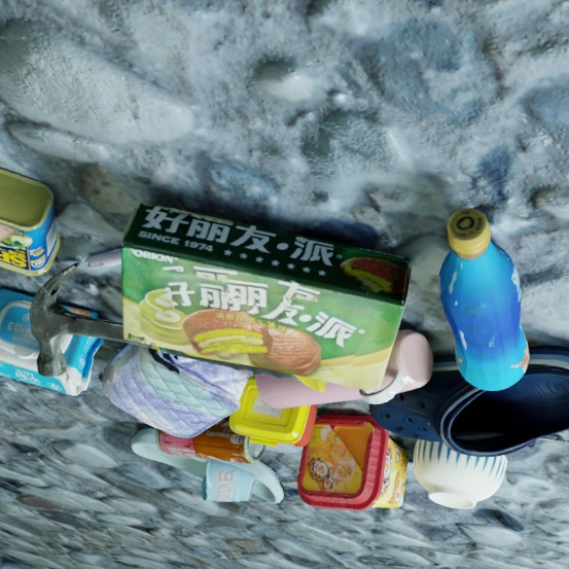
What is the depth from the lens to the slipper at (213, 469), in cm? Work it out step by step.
Edges: (132, 437), (283, 499)
Real size parallel to the image plane: about 24.4 cm
Size in the image = sqrt((283 - 132)^2 + (499 - 437)^2) = 163 px
Focal length: about 940 px
Distance = focal length * real size / size in the image = 940 * 24.4 / 163 = 140.7 cm
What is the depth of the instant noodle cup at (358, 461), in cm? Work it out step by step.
Edges: (300, 460), (406, 460)
Real size parallel to the image plane: about 13.3 cm
Size in the image = 406 - 300 = 106 px
Distance = focal length * real size / size in the image = 940 * 13.3 / 106 = 117.9 cm
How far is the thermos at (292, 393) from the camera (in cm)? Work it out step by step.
Edges: (264, 402), (431, 350)
Real size parallel to the image plane: about 17.7 cm
Size in the image = sqrt((431 - 264)^2 + (402 - 350)^2) = 175 px
Distance = focal length * real size / size in the image = 940 * 17.7 / 175 = 95.1 cm
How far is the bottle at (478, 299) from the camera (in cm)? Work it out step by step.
Edges: (470, 208), (493, 390)
Real size parallel to the image plane: about 15.0 cm
Size in the image = sqrt((493 - 470)^2 + (390 - 208)^2) = 183 px
Distance = focal length * real size / size in the image = 940 * 15.0 / 183 = 77.0 cm
